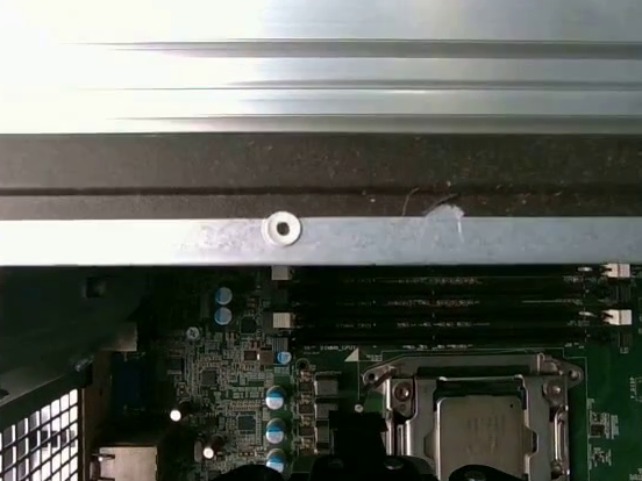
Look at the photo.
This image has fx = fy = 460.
Of the two, the spot at pixel [549, 97] and the spot at pixel [446, 461], which is closest to the camera?
Answer:
the spot at pixel [446, 461]
distance camera the spot at pixel [516, 377]
Report lengths in cm.
Answer:
20.9 cm
Determine whether the spot at pixel [97, 66] is located at a distance greater than 9.7 cm from the camera. Yes or no?
Answer:
yes
